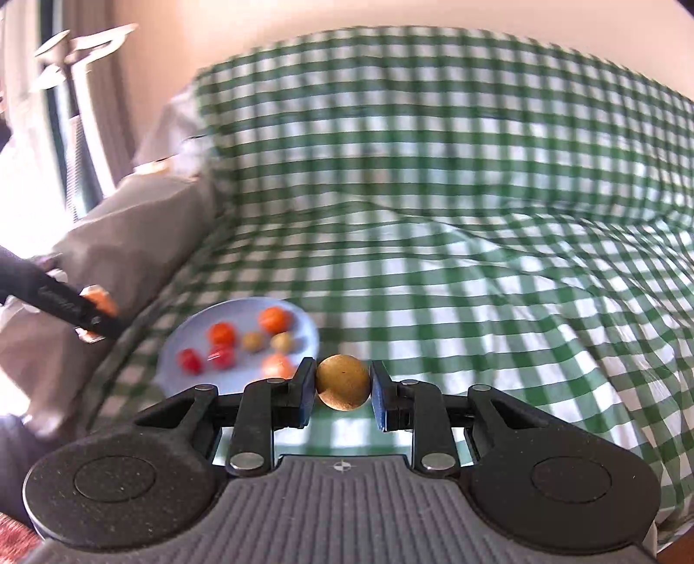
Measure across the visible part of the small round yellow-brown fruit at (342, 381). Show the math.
True size ≈ 2.3 cm
Endpoints: (338, 355), (347, 410)
Size in the image = sqrt((347 - 338)^2 + (410 - 355)^2) = 56 px
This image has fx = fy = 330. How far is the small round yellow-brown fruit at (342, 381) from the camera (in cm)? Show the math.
Distance = focal length * true size / size in the image = 330 * 2.3 / 56 = 13.6 cm
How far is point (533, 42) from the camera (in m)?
0.47
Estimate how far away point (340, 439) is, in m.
0.29
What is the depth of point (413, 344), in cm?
38.8
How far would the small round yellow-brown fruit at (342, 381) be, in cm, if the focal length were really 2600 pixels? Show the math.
Distance = focal length * true size / size in the image = 2600 * 2.3 / 56 = 106.8 cm
